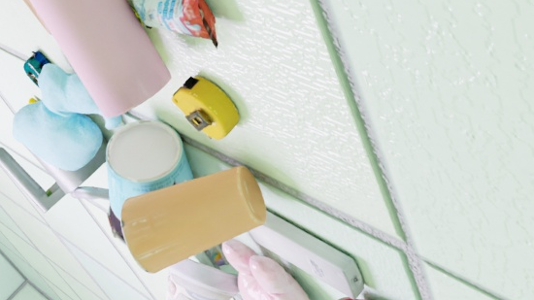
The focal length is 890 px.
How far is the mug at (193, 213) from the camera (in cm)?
84.4
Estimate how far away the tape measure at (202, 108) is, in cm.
76.3
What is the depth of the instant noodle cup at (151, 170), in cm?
93.9
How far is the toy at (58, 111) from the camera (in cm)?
102.1
